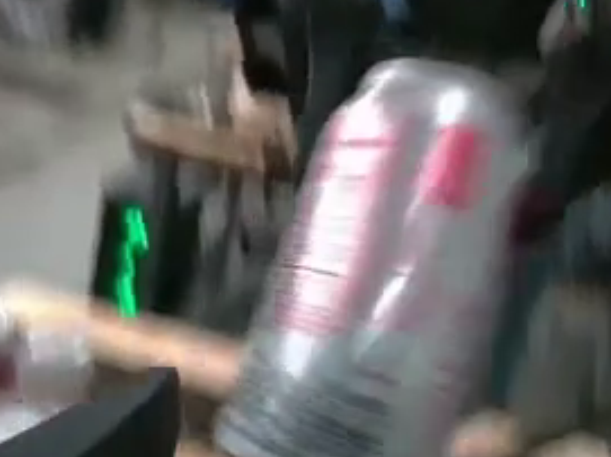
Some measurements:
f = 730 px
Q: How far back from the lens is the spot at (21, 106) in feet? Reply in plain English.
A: That's 14.4 ft.
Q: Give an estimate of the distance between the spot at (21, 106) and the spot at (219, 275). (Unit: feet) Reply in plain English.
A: Around 7.5 ft, point to point.
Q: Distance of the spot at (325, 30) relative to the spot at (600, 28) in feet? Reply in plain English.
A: Straight line: 0.3 ft.
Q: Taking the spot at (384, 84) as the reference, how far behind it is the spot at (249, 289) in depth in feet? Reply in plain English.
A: The spot at (249, 289) is farther by 8.3 ft.
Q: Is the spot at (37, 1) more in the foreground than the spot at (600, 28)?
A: no
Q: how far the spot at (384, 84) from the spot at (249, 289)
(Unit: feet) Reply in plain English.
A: I'd say 8.4 ft.
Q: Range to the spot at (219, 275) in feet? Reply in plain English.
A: I'd estimate 9.1 ft.
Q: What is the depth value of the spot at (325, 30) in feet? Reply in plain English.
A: 0.9 ft.
